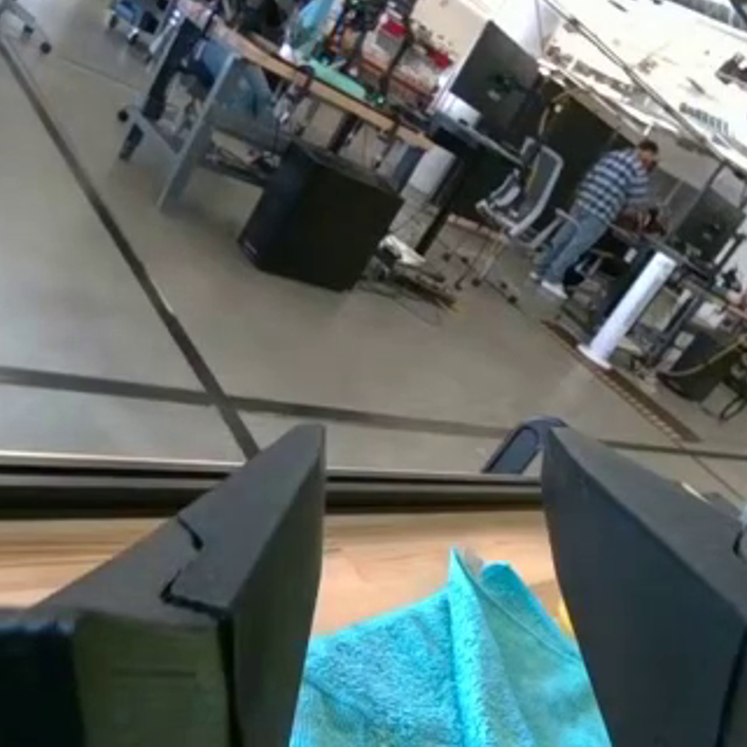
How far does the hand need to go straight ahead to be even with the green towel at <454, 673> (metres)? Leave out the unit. 0.203
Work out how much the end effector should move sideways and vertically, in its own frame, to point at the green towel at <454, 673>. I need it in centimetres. right by 2.7 / down by 23.6
